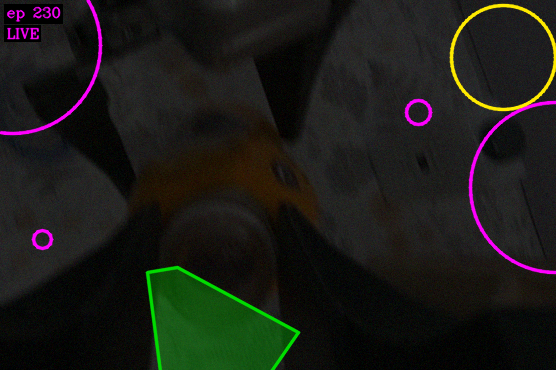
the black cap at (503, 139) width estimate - 36 mm
